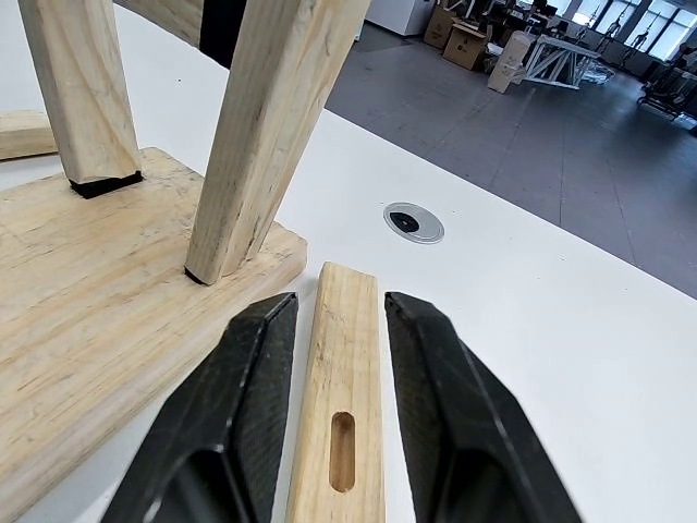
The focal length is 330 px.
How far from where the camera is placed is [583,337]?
255 mm

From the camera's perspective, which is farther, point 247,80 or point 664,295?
point 664,295

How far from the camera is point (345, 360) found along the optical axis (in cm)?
16.6

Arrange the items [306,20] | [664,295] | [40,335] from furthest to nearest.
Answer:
[664,295] > [40,335] > [306,20]

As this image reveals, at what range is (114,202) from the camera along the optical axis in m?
0.190

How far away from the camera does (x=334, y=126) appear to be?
1.294ft

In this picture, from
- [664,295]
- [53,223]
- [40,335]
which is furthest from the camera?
[664,295]

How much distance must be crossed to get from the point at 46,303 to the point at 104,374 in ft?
0.146

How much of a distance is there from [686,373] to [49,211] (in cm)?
44.7

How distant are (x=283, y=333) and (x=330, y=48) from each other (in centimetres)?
9.0

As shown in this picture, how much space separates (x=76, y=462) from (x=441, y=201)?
335 millimetres

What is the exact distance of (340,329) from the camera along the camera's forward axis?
17.8cm

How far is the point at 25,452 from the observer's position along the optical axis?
0.105 metres

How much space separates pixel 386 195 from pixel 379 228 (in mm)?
55

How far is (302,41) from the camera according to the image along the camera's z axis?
0.307ft

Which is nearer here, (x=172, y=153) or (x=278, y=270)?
(x=278, y=270)

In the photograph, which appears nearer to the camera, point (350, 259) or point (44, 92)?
point (44, 92)

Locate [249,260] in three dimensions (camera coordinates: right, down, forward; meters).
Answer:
(-0.054, -0.012, 0.186)

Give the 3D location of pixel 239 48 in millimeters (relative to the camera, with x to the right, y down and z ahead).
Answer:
(-31, -68, 97)

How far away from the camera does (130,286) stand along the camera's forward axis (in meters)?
0.156

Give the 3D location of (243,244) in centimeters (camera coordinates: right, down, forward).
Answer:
(-4.9, -1.8, 15.9)

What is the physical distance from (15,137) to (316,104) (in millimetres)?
227

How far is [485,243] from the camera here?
1.015 ft
